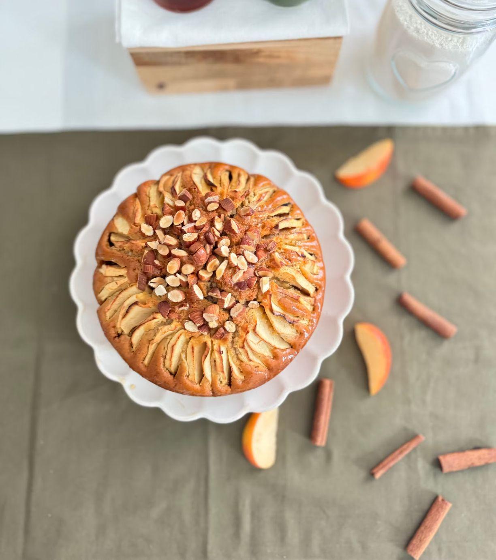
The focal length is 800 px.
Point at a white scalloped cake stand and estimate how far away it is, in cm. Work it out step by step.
Position in the image: (312, 213)
Endpoints: (135, 401), (296, 170)
Span in pixels = √((296 − 135)² + (401 − 170)²) = 282 px
True span ≈ 29.8 cm
Depth = focal length × true span / span in pixels = 800 × 29.8 / 282 = 84.5 cm
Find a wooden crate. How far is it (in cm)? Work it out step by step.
Position in the image: (237, 65)
Endpoints: (137, 70), (336, 59)
Span in pixels = √((336 − 137)² + (70 − 59)²) = 199 px
True span ≈ 22.2 cm
Depth = focal length × true span / span in pixels = 800 × 22.2 / 199 = 89.2 cm
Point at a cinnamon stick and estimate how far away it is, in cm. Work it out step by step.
Position in the image: (322, 412)
Endpoints: (317, 445), (327, 379)
Span in pixels = √((327 − 317)² + (445 − 379)²) = 67 px
True span ≈ 7.3 cm
Depth = focal length × true span / span in pixels = 800 × 7.3 / 67 = 87.2 cm
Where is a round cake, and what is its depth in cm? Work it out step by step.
Position in the image: (209, 280)
Endpoints: (171, 389), (244, 171)
Span in pixels = √((244 − 171)² + (389 − 171)²) = 230 px
True span ≈ 22.5 cm
Depth = focal length × true span / span in pixels = 800 × 22.5 / 230 = 78.3 cm
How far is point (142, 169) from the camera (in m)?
0.877
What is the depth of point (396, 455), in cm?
87.2
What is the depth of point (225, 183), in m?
0.809
